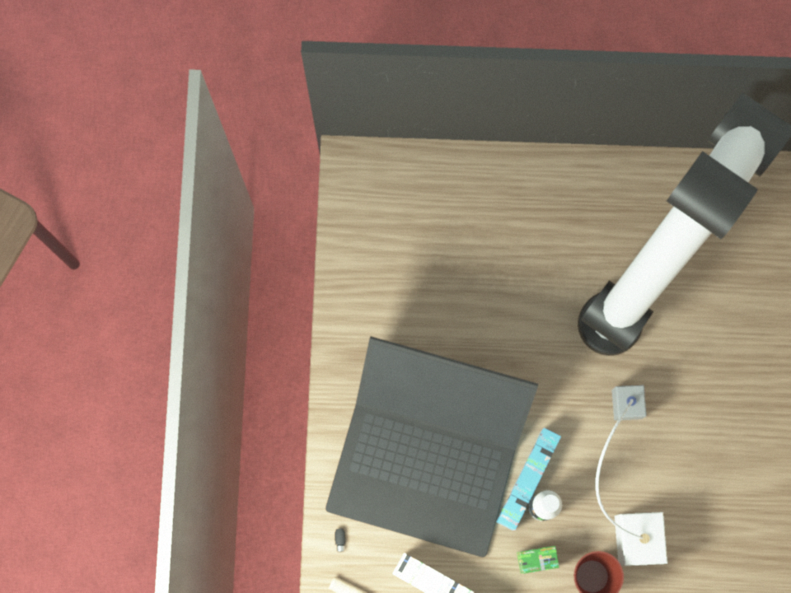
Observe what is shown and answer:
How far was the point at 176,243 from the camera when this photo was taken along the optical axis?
3.540m

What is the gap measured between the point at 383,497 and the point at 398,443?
10.4cm

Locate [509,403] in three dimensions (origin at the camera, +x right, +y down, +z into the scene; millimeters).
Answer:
(206, 192, 2657)

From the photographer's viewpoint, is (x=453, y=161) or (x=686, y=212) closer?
(x=686, y=212)

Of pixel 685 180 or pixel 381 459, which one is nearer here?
pixel 685 180

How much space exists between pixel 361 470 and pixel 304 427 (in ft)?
2.406

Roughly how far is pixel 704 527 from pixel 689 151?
28.49 inches

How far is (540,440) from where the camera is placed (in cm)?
271.7

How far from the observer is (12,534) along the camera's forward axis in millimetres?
3412

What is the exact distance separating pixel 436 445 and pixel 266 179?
1.067m

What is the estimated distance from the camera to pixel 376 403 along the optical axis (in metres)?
2.745

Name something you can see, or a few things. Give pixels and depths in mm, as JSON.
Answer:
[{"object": "plug", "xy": [339, 540], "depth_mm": 2709}, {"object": "box", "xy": [528, 478], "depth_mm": 2703}]

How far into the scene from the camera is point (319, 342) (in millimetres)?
2798

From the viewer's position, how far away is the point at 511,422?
269.4 centimetres

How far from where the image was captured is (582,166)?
286.1cm

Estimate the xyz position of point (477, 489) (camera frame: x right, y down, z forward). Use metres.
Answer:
(0.152, 0.358, 2.733)

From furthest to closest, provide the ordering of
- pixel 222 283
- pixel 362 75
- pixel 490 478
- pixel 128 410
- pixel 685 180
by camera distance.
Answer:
pixel 128 410 > pixel 222 283 > pixel 490 478 > pixel 362 75 > pixel 685 180

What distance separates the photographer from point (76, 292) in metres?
3.517
